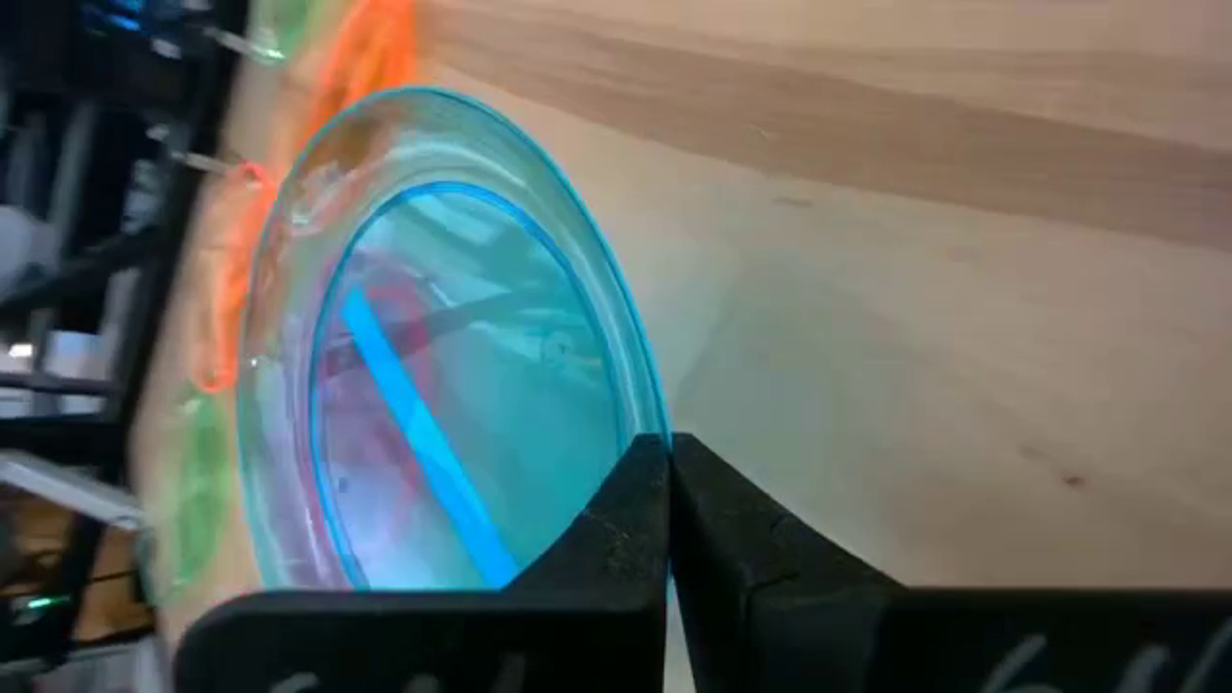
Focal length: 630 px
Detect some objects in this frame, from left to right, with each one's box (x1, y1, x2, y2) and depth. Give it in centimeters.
1. green plastic object: [156, 385, 233, 601], 45.1 cm
2. orange plastic object: [189, 162, 277, 393], 45.7 cm
3. orange plastic object: [298, 0, 416, 148], 34.6 cm

